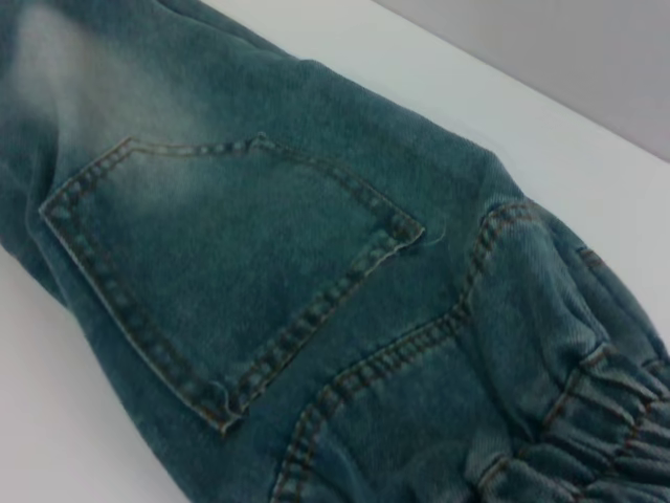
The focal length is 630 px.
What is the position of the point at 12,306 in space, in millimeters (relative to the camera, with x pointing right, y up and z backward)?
(-133, -22, -258)

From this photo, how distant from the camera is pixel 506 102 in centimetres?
32.8

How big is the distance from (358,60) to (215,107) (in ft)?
0.28

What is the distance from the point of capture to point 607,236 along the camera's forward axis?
0.927 feet

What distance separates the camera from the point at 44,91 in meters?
0.30

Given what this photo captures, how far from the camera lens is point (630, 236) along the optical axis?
0.928 feet

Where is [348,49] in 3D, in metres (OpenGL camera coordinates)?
(0.003, 0.111, -0.348)

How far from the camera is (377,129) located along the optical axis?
299 mm

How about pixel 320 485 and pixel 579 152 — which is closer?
pixel 320 485

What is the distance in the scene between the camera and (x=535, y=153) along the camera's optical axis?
309 millimetres

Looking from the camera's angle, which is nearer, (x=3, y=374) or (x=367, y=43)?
(x=3, y=374)

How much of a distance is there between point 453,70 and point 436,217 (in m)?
0.10

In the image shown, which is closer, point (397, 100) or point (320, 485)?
point (320, 485)

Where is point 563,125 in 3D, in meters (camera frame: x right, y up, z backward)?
(0.111, 0.064, -0.321)

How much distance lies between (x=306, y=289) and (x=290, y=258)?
0.02 m

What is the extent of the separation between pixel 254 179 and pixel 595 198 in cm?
15.6

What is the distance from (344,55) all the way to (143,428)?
21.9 cm

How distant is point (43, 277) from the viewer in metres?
0.26

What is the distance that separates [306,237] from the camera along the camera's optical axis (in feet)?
0.88

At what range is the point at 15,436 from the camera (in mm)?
230

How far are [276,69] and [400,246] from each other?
11.5 cm
